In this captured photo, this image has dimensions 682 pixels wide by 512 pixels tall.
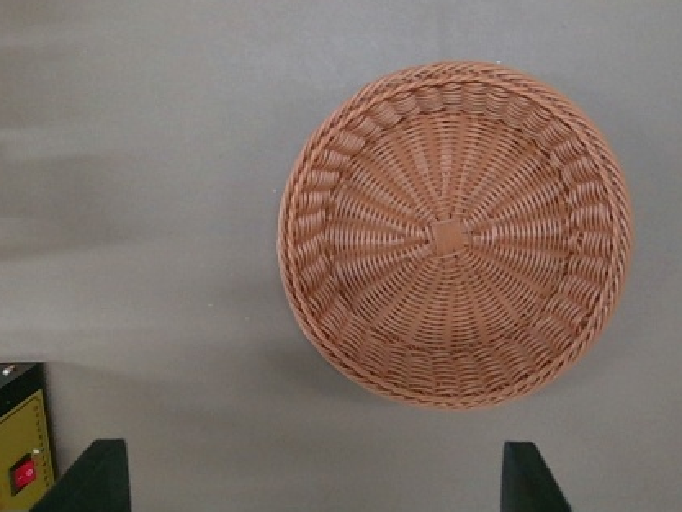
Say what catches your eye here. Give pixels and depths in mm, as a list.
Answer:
- basket (453,234): 563 mm

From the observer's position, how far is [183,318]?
612 millimetres

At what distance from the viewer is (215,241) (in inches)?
23.42

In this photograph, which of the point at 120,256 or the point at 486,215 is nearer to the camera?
the point at 486,215

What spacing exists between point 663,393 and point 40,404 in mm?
594

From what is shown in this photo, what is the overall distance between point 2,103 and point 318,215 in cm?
30.8

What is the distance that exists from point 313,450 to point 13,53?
46.2cm

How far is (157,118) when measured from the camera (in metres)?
0.58

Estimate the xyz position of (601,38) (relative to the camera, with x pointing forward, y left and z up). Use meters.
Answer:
(0.535, -0.225, 0.188)

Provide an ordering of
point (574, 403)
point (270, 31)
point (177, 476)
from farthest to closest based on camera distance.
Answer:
point (177, 476) > point (574, 403) > point (270, 31)

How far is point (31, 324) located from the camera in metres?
0.62

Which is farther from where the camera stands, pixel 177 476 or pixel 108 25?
pixel 177 476

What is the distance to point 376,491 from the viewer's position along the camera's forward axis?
0.63m

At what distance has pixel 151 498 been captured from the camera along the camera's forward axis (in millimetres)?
650

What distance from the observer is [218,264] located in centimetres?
59.9

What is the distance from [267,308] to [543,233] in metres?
0.26

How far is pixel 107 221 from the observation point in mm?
600

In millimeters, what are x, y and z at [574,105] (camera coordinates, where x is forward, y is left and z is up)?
(493, -186, 119)
